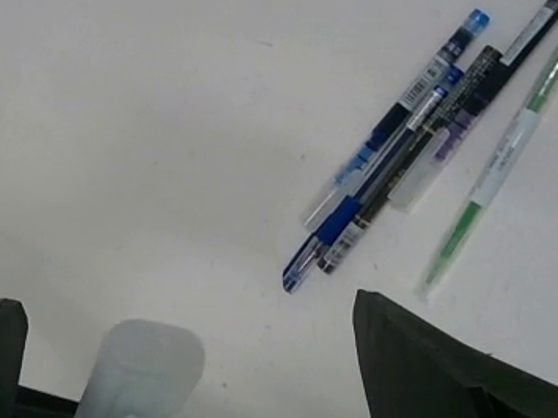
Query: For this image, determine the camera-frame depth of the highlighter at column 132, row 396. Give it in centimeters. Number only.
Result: 14
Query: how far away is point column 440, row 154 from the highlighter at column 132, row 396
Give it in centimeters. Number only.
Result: 22
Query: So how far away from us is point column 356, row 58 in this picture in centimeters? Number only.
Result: 36
